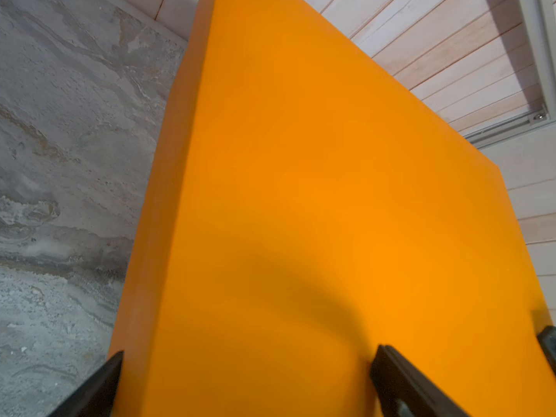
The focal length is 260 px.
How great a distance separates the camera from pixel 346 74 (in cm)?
14.0

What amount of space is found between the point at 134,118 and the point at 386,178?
0.326m

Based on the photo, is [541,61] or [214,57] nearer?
[214,57]

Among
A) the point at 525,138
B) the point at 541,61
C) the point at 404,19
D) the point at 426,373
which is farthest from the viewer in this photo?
the point at 525,138

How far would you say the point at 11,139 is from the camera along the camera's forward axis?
0.239m

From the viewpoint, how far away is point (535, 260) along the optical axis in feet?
2.130

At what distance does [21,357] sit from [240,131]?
0.284m

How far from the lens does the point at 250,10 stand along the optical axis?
0.366ft

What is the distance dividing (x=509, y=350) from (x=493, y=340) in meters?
0.021

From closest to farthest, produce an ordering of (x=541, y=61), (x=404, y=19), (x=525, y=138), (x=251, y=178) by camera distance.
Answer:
(x=251, y=178)
(x=404, y=19)
(x=541, y=61)
(x=525, y=138)

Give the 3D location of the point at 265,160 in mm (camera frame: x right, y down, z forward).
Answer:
(-5, -15, 90)

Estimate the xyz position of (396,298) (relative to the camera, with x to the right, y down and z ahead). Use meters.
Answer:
(0.047, 0.034, 0.109)

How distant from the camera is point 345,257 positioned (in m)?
0.099

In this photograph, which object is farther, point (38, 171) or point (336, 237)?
point (38, 171)

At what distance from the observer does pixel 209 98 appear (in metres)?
0.085

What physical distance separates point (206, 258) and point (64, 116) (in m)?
0.322

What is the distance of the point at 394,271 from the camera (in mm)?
114

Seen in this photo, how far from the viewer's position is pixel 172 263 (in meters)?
0.064

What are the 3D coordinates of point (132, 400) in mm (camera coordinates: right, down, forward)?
(-35, 44, 60)

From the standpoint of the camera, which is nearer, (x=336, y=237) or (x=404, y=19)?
(x=336, y=237)

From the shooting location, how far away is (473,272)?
15.9 cm

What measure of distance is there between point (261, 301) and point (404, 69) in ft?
1.934

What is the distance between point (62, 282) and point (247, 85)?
10.65 inches
